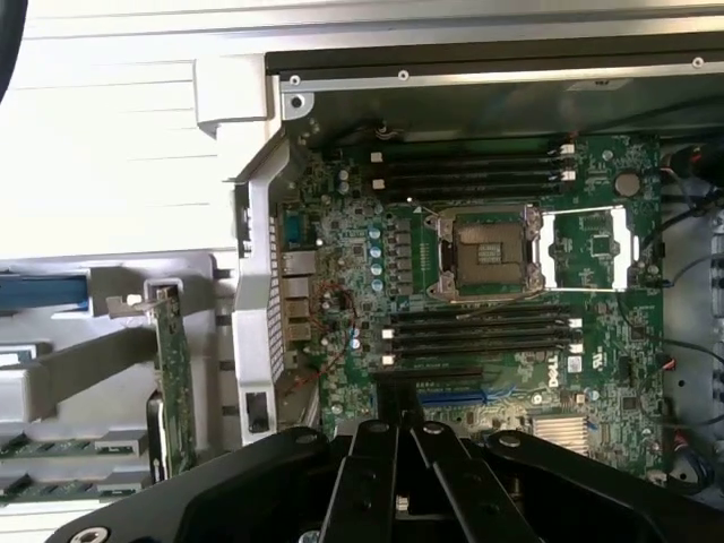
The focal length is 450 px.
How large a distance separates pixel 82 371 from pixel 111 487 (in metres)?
0.13

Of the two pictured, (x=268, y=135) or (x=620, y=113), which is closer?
(x=268, y=135)

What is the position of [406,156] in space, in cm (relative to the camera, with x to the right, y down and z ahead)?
(3.6, -9.4, 34.9)

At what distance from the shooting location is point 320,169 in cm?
35.4

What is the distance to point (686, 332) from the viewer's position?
1.233 feet

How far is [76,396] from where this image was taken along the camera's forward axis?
0.38 metres

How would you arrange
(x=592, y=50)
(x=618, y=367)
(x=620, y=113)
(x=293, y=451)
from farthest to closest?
1. (x=618, y=367)
2. (x=620, y=113)
3. (x=592, y=50)
4. (x=293, y=451)

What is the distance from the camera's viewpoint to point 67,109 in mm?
370

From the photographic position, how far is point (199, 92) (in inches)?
8.06

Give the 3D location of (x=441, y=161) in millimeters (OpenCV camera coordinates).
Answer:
(63, -91, 351)

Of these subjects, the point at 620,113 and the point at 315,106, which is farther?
the point at 620,113

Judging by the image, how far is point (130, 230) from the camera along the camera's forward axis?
0.38 meters

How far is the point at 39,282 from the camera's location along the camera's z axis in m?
0.29

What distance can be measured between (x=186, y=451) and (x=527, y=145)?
355 millimetres

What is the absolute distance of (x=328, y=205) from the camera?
35.5 centimetres

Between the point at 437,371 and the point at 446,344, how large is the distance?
23 millimetres

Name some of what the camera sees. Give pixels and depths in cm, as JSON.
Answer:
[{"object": "motherboard", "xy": [488, 329], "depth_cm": 35.8}, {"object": "gpu", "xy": [174, 372], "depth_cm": 31.7}]

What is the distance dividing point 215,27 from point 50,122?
0.16m
